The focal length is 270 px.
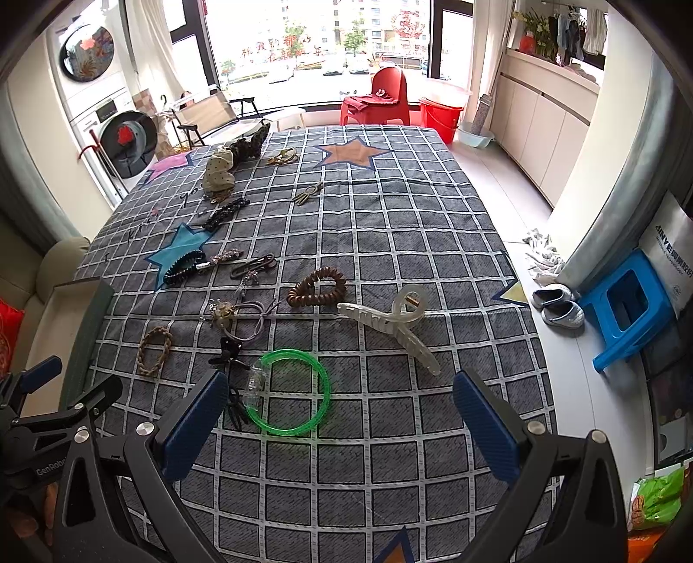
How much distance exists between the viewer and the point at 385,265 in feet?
0.941

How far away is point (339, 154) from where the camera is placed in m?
0.441

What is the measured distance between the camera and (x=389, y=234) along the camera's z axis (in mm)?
313

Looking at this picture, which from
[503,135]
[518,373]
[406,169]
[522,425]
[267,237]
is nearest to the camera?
[522,425]

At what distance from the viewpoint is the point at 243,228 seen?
0.339 metres

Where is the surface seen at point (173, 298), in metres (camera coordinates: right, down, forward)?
(-0.201, 0.003, 0.280)

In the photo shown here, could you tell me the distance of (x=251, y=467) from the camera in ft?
0.590

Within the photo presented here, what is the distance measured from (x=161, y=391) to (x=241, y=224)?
0.240m

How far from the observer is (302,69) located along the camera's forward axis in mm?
1510

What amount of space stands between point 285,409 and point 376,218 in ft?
0.820

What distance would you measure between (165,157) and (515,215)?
2489 millimetres

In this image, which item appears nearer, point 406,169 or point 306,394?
point 306,394

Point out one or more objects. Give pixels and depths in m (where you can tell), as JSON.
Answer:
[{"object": "black spiral hair tie", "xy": [184, 269]}, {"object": "brown spiral hair tie", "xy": [316, 288]}, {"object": "blue star", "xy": [180, 247], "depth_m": 0.331}, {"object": "gold charm", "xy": [236, 312], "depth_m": 0.263}, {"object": "translucent green bangle", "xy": [288, 392]}, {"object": "polka-dot fabric bow", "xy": [219, 173], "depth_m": 0.386}]

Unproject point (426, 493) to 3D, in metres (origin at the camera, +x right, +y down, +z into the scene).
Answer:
(0.069, 0.156, 0.160)

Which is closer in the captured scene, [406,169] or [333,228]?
[333,228]

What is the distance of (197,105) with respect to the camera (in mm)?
1239

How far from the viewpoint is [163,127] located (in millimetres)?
1308

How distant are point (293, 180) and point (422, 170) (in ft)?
0.708
